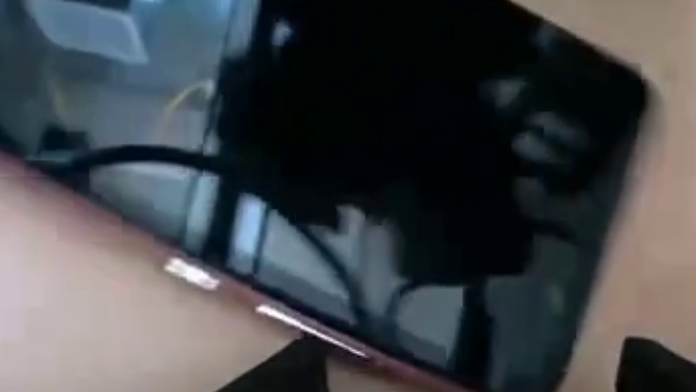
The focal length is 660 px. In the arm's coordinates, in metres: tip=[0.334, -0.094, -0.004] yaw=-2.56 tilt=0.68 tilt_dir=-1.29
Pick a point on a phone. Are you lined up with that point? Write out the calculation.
Phone: pixel (354, 171)
Where the gripper would land if lowered straight down: (480, 371)
Offset right in the image ≈ -0.023 m
Offset up in the image ≈ 0.031 m
Image right, in the arm's axes = (cos(yaw), sin(yaw)) = (cos(-2.56), sin(-2.56)) = (-0.836, -0.549)
Image up, in the arm's axes = (-sin(yaw), cos(yaw)) = (0.549, -0.836)
Move = offset right × image right + offset up × image up = -0.023 × (-0.836, -0.549) + 0.031 × (0.549, -0.836) = (0.036, -0.013) m
Goal = tip + move = (0.334, -0.094) + (0.036, -0.013) = (0.370, -0.107) m
Length of the move = √(0.036² + (-0.013)²) = 0.038 m
Lined up (within 0.02 m)? 0.038 ≥ 0.02, so no
